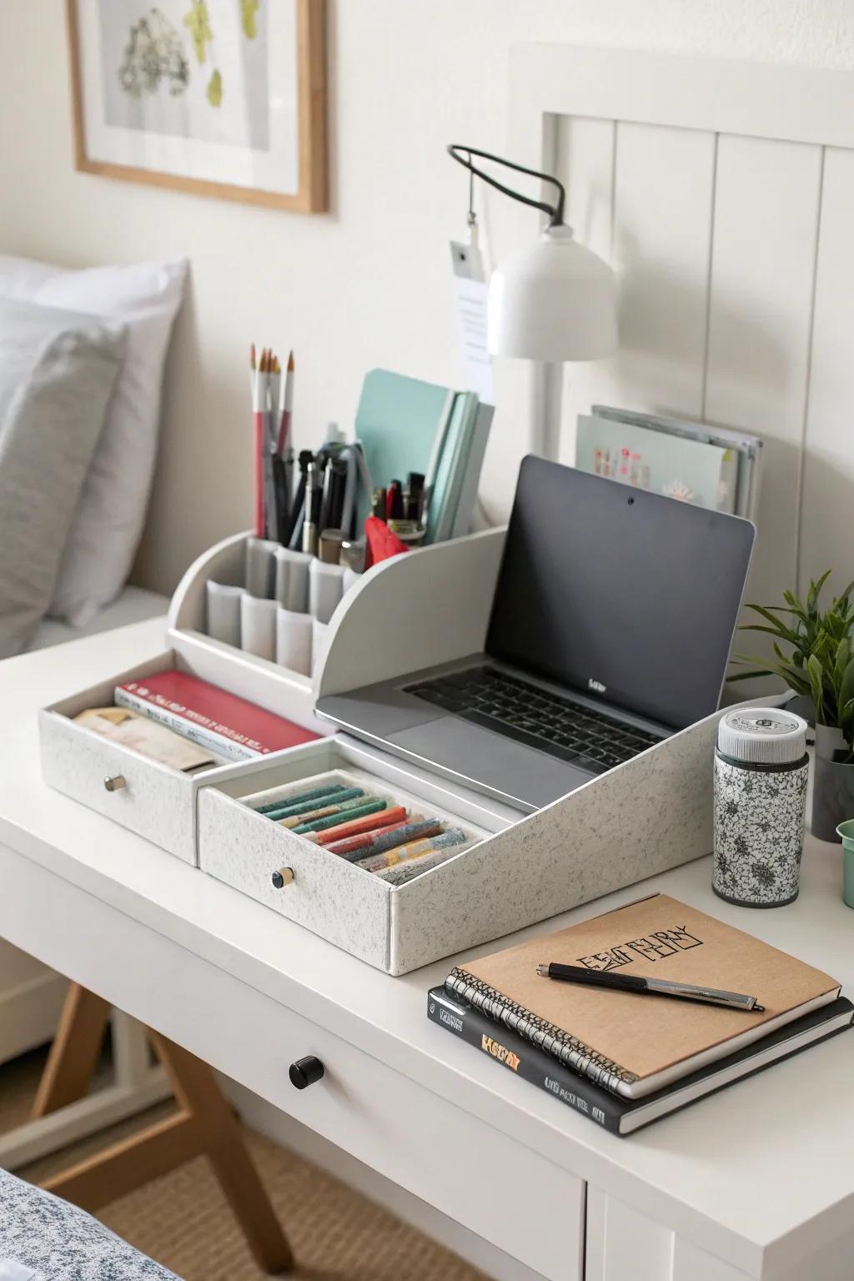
The laptop keyboard has a depth from the camera of one hundred seventy-four centimetres.
The black pen at 647,987 appears at a camera distance of one hundred forty-three centimetres.
Measured from the camera, the spot at pixel 43,517 sits behind the speckled organizer tray at 371,793 by fifty-four centimetres.
The scene depth at the laptop is one hundred seventy-nine centimetres.
The z-distance from the camera to the kraft cover notebook at 641,1021 is one hundred forty centimetres.
The depth of the spot at pixel 369,659 is one hundred seventy-nine centimetres.
The distance from the camera to the spot at pixel 384,254 is two hundred five centimetres.
